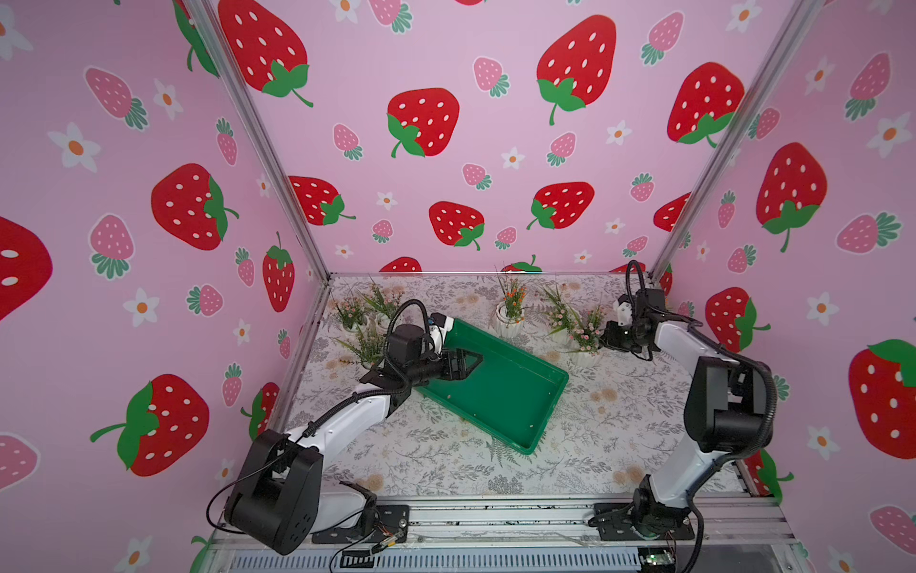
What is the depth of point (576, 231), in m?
1.134
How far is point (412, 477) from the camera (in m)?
0.822
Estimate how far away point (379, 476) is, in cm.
82.2
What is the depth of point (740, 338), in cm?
87.9
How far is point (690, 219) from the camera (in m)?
1.062
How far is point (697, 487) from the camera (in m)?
0.579
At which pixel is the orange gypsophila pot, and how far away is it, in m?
(509, 314), 1.043 m
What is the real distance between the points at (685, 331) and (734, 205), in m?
0.501
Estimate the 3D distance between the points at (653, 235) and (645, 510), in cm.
83.1
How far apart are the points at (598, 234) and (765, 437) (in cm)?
83.6
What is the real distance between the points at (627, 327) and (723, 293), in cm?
32.4
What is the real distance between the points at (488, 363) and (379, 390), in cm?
45.2
